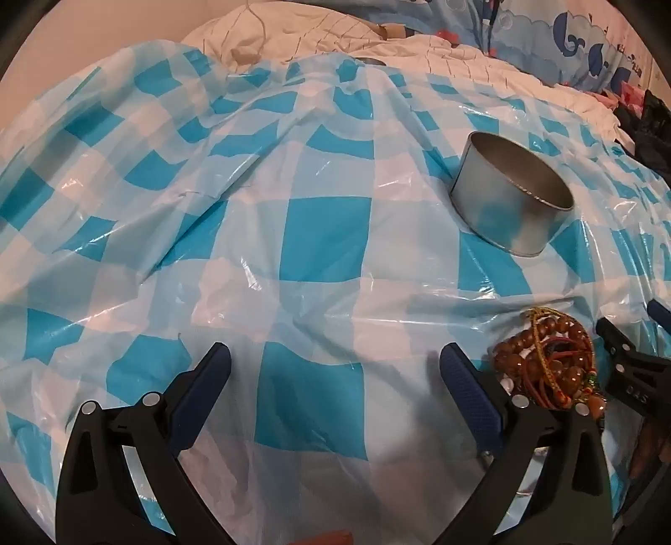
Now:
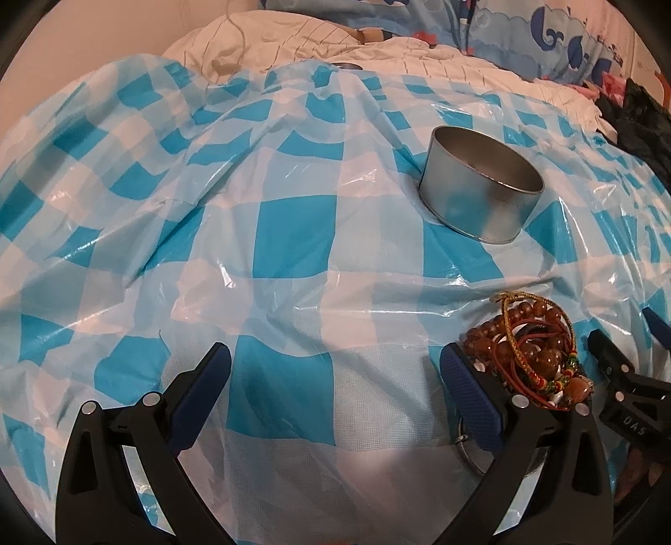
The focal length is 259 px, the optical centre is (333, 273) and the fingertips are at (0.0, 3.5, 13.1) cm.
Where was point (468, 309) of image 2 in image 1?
[496, 322]
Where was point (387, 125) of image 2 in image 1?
[417, 126]
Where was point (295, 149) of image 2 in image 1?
[323, 144]
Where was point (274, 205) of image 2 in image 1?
[304, 204]
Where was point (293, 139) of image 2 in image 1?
[321, 134]
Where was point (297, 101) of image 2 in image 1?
[324, 94]
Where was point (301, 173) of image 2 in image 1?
[331, 170]
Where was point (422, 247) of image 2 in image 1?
[457, 258]
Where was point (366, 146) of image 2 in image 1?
[399, 147]
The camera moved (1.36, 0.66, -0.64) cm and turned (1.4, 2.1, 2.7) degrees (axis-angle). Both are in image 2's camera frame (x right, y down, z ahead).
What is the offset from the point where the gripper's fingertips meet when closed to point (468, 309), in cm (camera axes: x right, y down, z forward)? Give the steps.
In image 1: (496, 322)
Lens distortion: too large to triangulate
Estimated depth ≈ 14.2 cm
Right of the camera ≈ 8.2 cm
Down from the camera ≈ 2.2 cm
Offset = (right, down, depth) - fingertips = (8.2, 2.2, 14.2) - (0.0, 3.5, 13.1) = (8.2, -1.3, 1.1) cm
Between the fingers? no
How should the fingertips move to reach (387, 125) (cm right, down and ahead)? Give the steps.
In image 1: (417, 126)
Lens distortion: too large to triangulate
Estimated depth ≈ 24.8 cm
Right of the camera ≈ 6.0 cm
Down from the camera ≈ -16.3 cm
Offset = (right, down, depth) - fingertips = (6.0, -16.3, 24.8) - (0.0, 3.5, 13.1) = (6.0, -19.8, 11.7) cm
Between the fingers? no
